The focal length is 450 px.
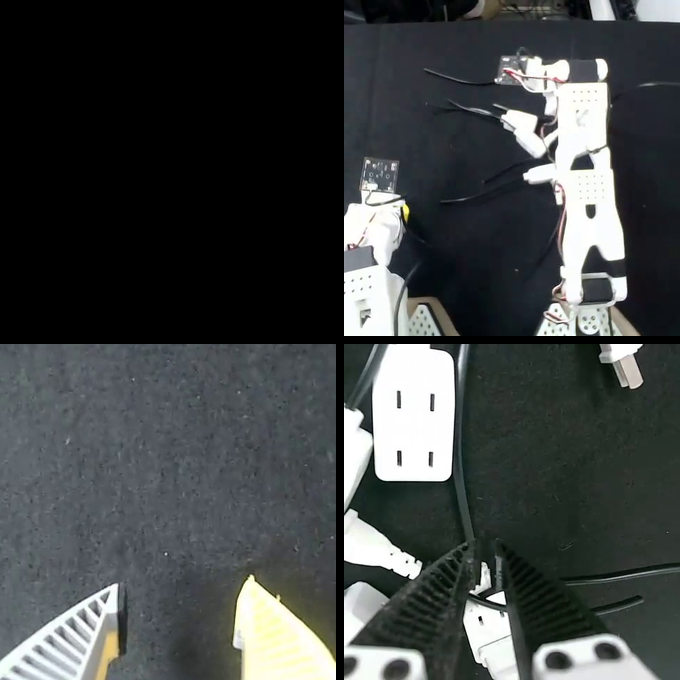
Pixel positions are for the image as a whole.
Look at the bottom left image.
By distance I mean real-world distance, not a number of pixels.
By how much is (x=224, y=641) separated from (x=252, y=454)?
62mm

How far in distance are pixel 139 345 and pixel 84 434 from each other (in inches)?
1.54

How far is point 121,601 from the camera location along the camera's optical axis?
0.389 feet

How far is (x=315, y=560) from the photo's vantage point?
0.460ft

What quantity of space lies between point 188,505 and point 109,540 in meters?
0.03

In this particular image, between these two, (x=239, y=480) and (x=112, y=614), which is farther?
(x=239, y=480)

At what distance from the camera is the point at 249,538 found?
145 mm

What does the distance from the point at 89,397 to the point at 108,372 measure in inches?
0.45

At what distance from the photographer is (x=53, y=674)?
0.295 feet

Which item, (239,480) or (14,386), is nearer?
(239,480)

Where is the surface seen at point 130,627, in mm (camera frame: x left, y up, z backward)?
(12, -38, -145)

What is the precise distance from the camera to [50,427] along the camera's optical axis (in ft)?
0.55

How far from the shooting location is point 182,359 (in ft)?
0.54

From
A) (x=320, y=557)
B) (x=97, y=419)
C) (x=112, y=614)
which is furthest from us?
(x=97, y=419)

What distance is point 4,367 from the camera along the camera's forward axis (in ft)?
0.58

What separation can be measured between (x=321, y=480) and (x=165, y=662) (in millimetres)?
76

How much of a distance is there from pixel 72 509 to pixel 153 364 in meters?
0.06

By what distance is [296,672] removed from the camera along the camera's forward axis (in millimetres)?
90

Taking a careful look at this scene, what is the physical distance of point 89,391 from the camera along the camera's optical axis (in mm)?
168

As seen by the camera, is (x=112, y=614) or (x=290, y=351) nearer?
(x=112, y=614)

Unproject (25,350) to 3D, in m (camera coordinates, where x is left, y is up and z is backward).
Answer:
(0.057, 0.064, -0.178)

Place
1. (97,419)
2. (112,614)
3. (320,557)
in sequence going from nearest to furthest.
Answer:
(112,614)
(320,557)
(97,419)

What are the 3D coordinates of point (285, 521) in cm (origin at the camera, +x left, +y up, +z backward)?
(-3.7, -0.3, -14.5)
